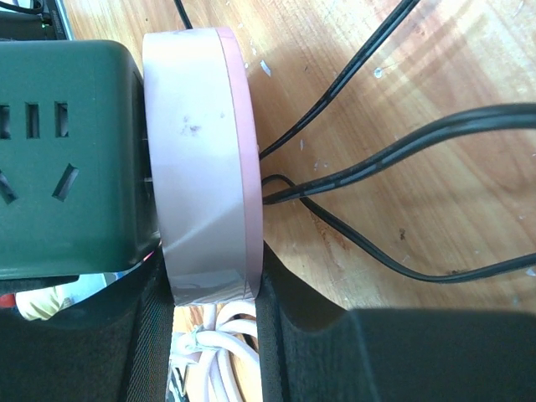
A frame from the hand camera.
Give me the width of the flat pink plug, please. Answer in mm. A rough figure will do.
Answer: 27 millimeters
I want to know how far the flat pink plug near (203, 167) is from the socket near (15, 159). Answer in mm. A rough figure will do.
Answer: 43 millimeters
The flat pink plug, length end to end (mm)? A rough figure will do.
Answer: 82 millimeters
